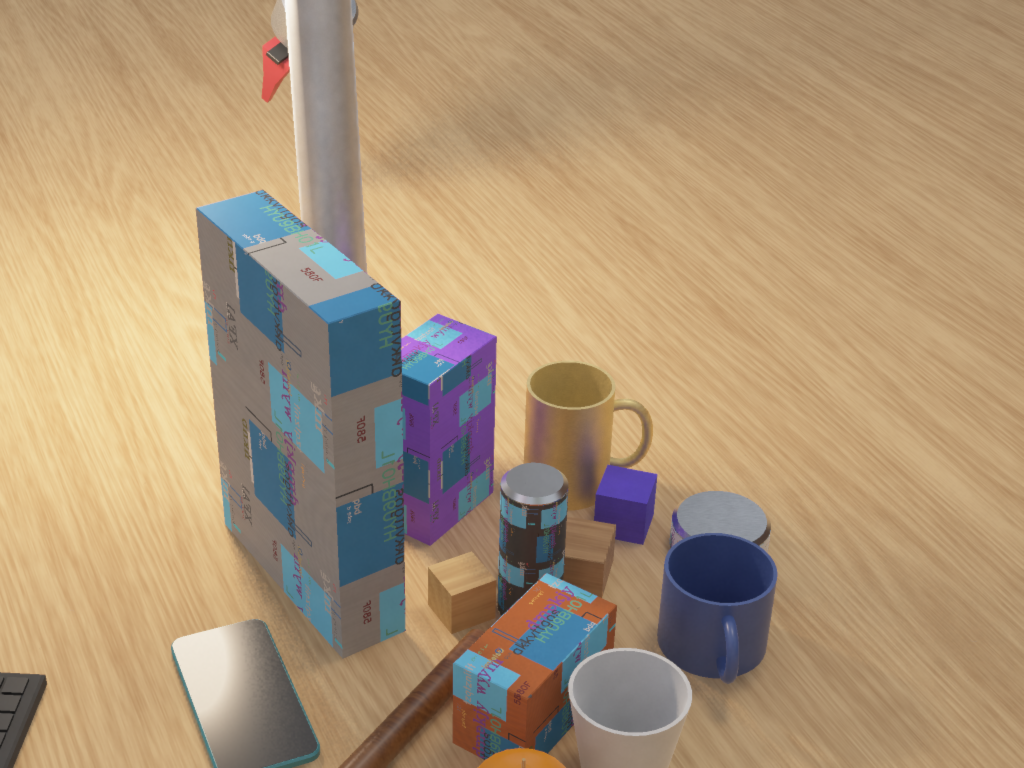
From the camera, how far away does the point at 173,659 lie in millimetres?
1266

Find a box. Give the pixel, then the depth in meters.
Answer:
(307, 416), 1.179 meters

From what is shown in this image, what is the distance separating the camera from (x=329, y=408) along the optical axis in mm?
1141

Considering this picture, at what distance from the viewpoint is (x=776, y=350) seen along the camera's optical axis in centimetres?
167.2

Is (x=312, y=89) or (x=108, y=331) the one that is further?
(x=108, y=331)

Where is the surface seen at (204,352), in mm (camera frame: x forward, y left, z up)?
(1641, 314, 32)

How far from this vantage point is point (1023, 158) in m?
2.08

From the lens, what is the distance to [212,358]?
130.7 cm

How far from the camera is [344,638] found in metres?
1.26

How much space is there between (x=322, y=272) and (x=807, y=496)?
21.29 inches

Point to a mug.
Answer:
(577,429)

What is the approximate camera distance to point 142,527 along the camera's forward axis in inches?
55.21

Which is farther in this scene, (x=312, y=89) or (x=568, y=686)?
(x=312, y=89)

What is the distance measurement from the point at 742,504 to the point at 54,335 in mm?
741

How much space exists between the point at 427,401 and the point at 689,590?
0.27 metres

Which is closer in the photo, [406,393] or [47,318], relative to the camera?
[406,393]

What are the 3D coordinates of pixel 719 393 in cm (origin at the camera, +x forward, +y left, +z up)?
(160.2, -20.7, -0.9)

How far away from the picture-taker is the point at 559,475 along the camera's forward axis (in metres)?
1.26

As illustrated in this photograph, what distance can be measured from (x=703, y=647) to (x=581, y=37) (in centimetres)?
135.5
